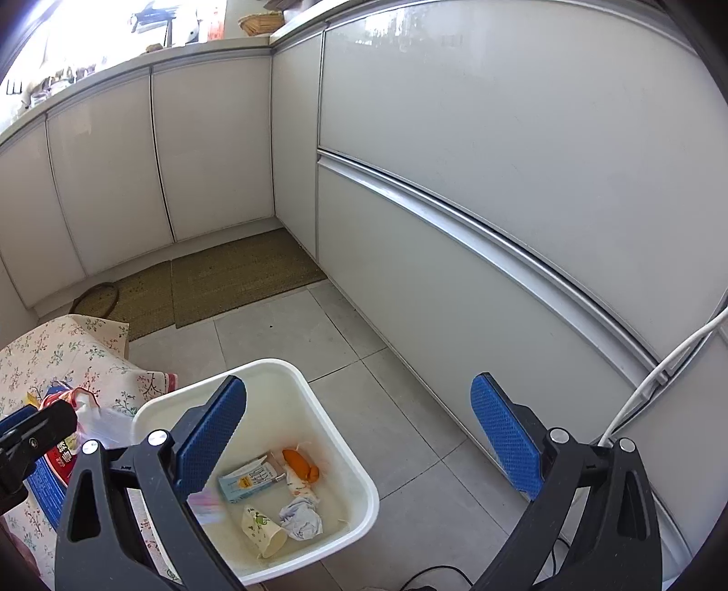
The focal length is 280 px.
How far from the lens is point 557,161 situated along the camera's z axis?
0.187 metres

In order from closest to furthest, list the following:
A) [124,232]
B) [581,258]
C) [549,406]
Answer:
[581,258] < [549,406] < [124,232]

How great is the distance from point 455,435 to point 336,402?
256 millimetres

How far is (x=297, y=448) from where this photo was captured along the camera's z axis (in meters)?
0.438

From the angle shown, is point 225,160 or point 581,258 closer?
point 581,258

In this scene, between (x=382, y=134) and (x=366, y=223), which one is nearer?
(x=382, y=134)

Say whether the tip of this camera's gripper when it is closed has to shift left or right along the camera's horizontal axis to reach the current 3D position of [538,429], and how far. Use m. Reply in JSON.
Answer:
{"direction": "right", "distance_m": 0.054}

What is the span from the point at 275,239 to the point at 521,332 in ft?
3.059

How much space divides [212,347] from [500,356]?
0.628 metres

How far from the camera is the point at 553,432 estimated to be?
0.205ft

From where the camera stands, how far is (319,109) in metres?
0.504

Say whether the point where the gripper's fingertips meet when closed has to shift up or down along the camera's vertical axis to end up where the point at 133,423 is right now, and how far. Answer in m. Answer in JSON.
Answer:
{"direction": "down", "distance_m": 0.099}

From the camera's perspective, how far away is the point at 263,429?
0.365m

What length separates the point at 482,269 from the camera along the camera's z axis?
31.1 cm

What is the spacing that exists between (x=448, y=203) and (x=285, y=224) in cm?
72.2

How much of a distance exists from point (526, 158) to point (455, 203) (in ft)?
0.368

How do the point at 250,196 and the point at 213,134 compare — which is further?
the point at 250,196

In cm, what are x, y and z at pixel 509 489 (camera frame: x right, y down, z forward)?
(29.8, 37.4, 40.1)

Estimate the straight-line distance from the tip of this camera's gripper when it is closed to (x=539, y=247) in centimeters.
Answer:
23.1

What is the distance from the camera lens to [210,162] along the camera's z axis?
2.441 ft

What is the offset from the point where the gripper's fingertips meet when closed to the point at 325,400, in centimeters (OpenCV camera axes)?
(-7.1, 17.0, 42.4)

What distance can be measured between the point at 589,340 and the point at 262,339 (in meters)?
0.654

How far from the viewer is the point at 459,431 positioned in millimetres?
506

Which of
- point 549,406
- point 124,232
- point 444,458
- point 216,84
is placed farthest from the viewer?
point 124,232

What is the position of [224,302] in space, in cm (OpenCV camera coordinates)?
(-39.1, 0.6, 74.8)

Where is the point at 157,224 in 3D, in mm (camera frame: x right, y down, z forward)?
(-689, -260, 752)

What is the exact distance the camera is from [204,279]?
2.680ft
